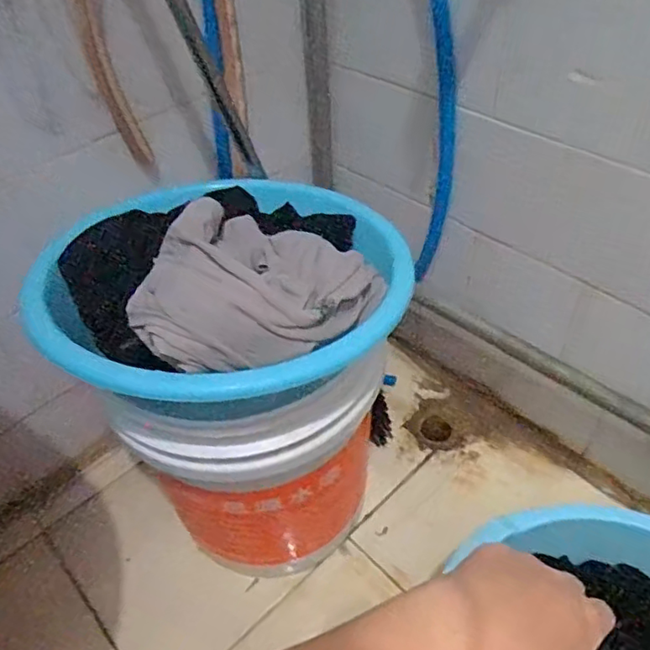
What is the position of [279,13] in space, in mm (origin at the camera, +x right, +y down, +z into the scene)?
(-56, -385, 732)

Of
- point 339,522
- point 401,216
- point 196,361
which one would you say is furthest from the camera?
point 401,216

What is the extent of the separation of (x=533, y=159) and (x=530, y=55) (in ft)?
0.361

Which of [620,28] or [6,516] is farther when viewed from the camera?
[6,516]

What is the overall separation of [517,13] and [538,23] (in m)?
0.023

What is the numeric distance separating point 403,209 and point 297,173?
16.4 cm

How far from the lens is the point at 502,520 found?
63.5cm

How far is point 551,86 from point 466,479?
1.708 ft

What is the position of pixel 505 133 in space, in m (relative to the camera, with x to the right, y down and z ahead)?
(0.203, -0.214, 0.665)

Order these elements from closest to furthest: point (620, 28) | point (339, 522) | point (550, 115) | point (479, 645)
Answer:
point (479, 645), point (620, 28), point (550, 115), point (339, 522)

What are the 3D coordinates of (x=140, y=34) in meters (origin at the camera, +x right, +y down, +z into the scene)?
(-0.201, -0.316, 0.646)

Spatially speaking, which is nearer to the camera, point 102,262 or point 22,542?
point 102,262

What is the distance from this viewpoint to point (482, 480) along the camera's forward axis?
839 millimetres

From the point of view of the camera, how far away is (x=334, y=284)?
1.588 feet

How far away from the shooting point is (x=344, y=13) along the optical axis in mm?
725

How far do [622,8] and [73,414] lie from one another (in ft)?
2.632

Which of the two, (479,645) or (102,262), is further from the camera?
(102,262)

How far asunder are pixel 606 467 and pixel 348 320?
0.541 metres

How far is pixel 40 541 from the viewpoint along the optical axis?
82.5 centimetres

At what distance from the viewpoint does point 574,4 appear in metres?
0.550

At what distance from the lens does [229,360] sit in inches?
17.16

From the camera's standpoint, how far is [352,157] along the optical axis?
837 millimetres

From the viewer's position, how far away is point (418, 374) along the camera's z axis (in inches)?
38.51
